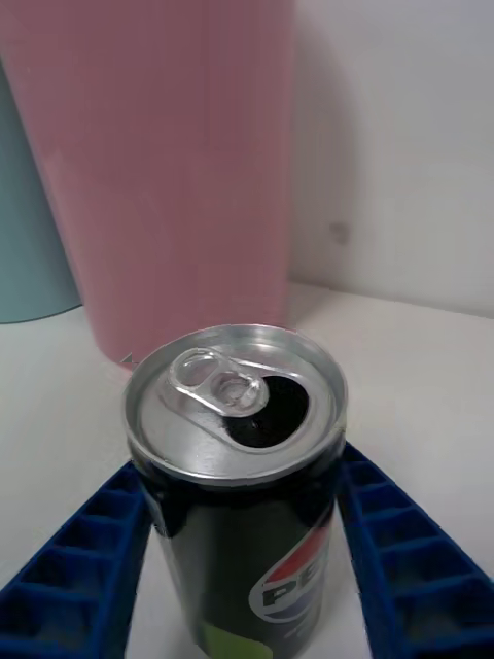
<question>Estimate the distance that separates point (339,531) and point (268,631). Answer in cm. Format: JSON</question>
<answer>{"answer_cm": 6.4}</answer>
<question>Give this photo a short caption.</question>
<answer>Opened soda can between blue gripper fingers</answer>
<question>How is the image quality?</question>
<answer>The picture is somewhat soft and grainy, but the main shapes are easy to make out.</answer>
<question>If you stretched a string from the upright can @ (240,483) straight to point (223,568), how long would it be (cm)? Format: JSON</question>
<answer>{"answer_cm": 3.0}</answer>
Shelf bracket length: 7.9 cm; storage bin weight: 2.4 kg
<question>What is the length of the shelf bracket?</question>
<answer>The shelf bracket is 7.9 cm long.</answer>
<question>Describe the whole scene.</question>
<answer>An opened, dark Pepsi can stands upright on a white surface between two ribbed blue gripper fingers. Behind it are a large pink object with a smooth, curved side and part of a teal one. A plain white wall with a small dark mark is in the background.</answer>
<question>Does the upright can @ (240,483) appear deeper in the image than point (217,213)? Format: JSON</question>
<answer>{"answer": false}</answer>
